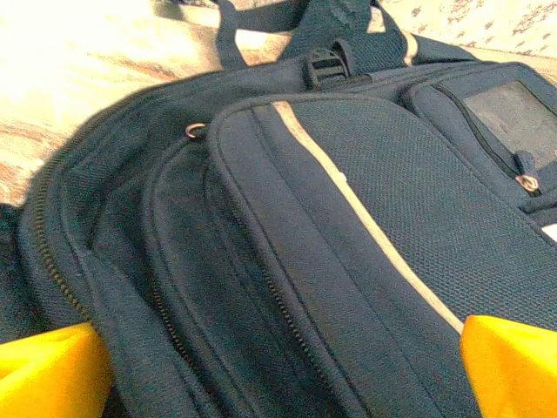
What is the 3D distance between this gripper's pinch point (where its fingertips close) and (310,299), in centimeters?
3.1

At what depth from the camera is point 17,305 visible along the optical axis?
0.13m

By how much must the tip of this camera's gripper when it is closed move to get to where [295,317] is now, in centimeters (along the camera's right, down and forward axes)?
(0.3, 0.3, 2.8)

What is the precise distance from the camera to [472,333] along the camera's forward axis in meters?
0.09

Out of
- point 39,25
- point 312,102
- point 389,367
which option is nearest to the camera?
point 389,367

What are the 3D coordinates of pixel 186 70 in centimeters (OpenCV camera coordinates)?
(-7.2, -10.5, 25.5)

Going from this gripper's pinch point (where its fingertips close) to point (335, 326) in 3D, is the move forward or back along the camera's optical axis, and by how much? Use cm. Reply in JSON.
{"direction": "forward", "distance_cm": 2.6}

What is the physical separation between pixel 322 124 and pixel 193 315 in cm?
11.0

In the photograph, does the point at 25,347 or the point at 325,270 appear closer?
the point at 25,347

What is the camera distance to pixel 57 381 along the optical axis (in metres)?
0.07

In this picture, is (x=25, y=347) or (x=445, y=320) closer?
(x=25, y=347)

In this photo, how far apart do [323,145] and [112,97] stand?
15.4cm

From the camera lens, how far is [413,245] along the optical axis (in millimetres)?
148

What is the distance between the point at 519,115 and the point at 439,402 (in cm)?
25.4

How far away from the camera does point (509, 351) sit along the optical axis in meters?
0.07

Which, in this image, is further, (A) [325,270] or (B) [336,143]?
(B) [336,143]

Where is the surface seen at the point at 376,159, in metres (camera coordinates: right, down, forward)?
(0.047, -0.025, 0.171)

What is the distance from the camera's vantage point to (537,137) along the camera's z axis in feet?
0.87

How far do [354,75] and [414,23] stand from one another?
0.641 ft

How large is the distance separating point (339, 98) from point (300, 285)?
11.6 centimetres

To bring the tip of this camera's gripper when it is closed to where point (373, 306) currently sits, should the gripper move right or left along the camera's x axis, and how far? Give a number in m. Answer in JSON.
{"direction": "right", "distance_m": 0.033}

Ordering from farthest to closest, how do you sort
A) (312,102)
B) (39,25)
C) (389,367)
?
1. (39,25)
2. (312,102)
3. (389,367)

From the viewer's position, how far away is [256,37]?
290mm

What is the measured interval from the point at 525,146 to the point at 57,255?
302mm

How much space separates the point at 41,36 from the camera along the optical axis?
0.22 metres

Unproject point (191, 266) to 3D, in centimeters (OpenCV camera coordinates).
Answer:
(-3.5, 2.2, 13.2)

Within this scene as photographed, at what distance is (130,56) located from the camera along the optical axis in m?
0.24
